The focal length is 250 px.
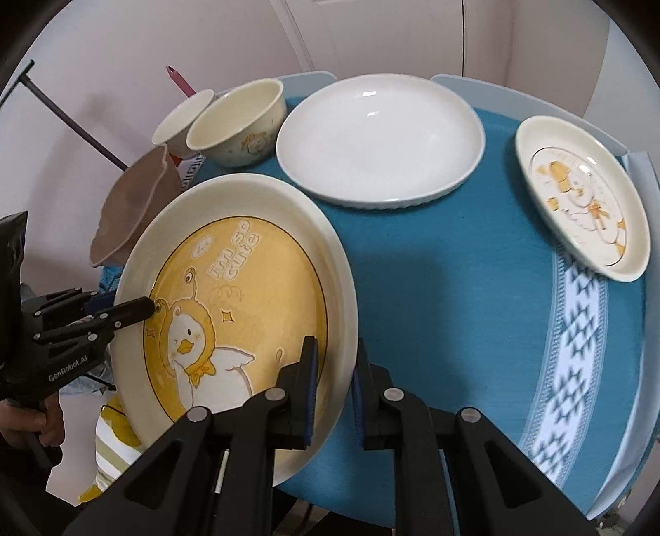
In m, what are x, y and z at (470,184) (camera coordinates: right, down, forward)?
(0.117, -0.077, 0.175)

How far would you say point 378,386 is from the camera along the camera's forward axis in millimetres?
83

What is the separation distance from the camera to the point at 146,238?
0.549 feet

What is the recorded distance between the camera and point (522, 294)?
141mm

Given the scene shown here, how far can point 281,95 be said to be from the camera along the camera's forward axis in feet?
0.662

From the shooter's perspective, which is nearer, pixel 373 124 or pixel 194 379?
pixel 194 379

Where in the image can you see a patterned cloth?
(578, 330)

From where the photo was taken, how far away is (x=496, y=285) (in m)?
0.149

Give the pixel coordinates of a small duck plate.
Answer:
[582, 198]

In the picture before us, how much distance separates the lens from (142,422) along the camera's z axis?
12.6cm

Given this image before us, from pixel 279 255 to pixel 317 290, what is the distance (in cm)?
3.5

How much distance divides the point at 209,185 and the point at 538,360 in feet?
0.858

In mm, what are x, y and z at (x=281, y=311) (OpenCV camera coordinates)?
(-28, 19, 150)

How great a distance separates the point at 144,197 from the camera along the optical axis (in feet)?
0.939

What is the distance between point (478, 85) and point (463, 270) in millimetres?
218

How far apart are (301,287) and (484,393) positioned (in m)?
0.137

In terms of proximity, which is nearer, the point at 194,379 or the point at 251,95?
the point at 194,379

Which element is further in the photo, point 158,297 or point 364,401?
point 158,297

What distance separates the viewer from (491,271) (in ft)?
0.501

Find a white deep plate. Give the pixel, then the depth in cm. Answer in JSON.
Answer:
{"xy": [380, 140], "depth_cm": 20.8}
